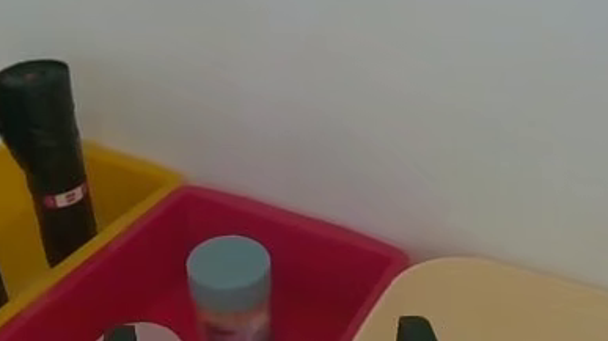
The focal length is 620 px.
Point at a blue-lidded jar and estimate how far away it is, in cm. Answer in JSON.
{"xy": [228, 266], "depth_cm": 35.9}
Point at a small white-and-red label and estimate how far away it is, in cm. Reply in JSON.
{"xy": [68, 198], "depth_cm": 43.9}
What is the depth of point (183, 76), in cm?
43.0
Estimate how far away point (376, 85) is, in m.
0.358
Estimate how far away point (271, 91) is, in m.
0.398
